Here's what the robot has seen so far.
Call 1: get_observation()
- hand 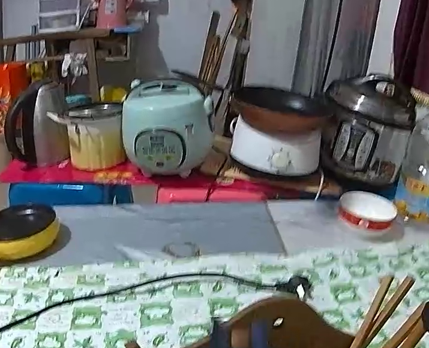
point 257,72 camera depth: 220.1 centimetres.
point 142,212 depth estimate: 74.4 centimetres.
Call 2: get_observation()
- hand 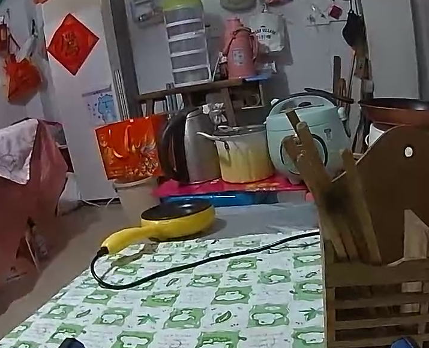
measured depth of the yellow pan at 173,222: 68.1 centimetres.
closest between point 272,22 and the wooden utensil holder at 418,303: The wooden utensil holder at 418,303.
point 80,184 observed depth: 268.9 centimetres.
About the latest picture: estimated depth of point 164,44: 251.5 centimetres.
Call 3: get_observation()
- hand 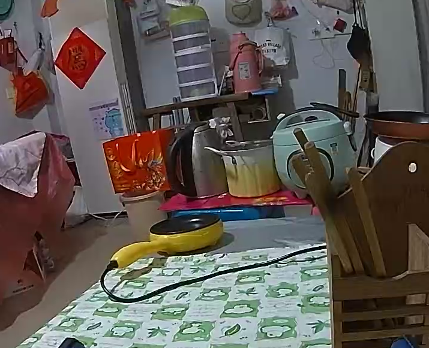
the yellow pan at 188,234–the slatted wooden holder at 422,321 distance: 51.4 centimetres.
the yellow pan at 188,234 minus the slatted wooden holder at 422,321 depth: 47.4 centimetres.
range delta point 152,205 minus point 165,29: -45.8 centimetres.
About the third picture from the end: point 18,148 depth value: 88.2 centimetres.
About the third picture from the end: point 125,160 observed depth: 95.9 centimetres.
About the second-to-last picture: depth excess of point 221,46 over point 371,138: 140.5 centimetres.
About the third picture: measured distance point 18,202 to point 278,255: 140.3 centimetres.
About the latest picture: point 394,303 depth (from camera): 21.8 centimetres.
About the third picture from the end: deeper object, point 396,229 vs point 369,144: Point 369,144.
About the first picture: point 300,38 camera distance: 210.5 centimetres.
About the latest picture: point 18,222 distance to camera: 155.9 centimetres.
